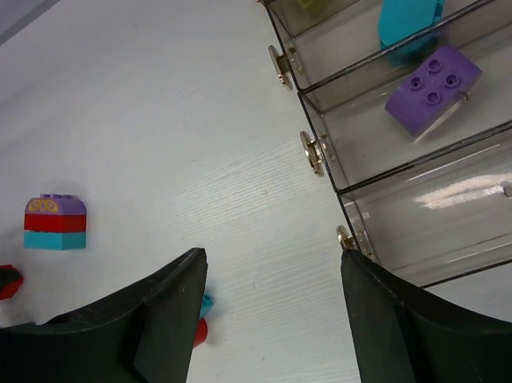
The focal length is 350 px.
Operator: If a ripple spread out evenly in all directions from the camera, which object would it pass first, the purple lego at (446, 76) or the teal brick at (33, 240)?
Options: the purple lego | the teal brick
Robot: the purple lego
Operator: Which way, left or right, should the view swing so the shot moves off the purple lego at (446, 76) and onto the small red plastic lego brick at (8, 279)?
Options: right | left
Robot: left
Operator: In a Ken Burns effect going from the purple lego at (446, 76) to the small red plastic lego brick at (8, 279), does the view drift right or left?
Options: left | right
Robot: left
Operator: After giving the photo a quarter turn to the right, is the gripper below or above the teal brick at (33, 240)?
Options: below | above
Robot: below
Operator: To grab the teal brick at (33, 240), should the gripper head right or left in the camera's view?
Options: right | left
Robot: left
